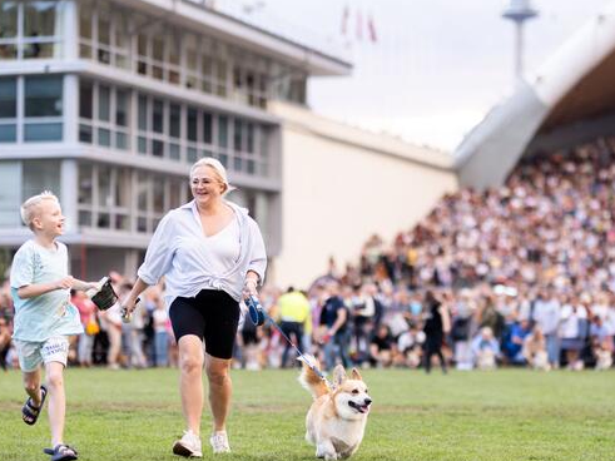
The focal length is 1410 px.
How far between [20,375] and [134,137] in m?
21.4

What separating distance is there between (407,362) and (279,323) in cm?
399

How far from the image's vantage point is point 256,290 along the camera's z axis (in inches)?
364

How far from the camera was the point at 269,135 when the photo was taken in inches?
1987

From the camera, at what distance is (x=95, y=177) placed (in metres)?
41.6

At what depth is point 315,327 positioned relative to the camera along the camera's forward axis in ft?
99.8

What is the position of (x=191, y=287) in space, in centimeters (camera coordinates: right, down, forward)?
(-75, 37, 905)

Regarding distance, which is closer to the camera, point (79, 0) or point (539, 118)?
point (79, 0)

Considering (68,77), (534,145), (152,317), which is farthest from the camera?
(534,145)

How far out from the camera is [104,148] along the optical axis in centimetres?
4136

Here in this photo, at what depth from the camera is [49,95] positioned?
40.5 meters

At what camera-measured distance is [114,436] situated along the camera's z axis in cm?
1097

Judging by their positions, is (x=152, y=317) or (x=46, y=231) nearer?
(x=46, y=231)

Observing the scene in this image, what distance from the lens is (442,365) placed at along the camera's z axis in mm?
26868

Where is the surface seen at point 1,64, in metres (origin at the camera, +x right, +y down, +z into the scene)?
(-8.77, -4.77, 40.40)

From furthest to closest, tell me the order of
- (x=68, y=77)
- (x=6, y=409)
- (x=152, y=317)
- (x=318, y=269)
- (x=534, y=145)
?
(x=534, y=145) > (x=318, y=269) > (x=68, y=77) > (x=152, y=317) > (x=6, y=409)

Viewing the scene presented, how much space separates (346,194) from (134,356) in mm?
25736

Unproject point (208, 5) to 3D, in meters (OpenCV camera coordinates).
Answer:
(-3.16, -7.18, 45.07)

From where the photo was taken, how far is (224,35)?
1841 inches

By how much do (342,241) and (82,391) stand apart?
35123 millimetres

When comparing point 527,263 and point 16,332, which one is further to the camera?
point 527,263

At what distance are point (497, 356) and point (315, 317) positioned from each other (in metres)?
4.12

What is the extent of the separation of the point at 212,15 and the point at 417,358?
60.9 feet
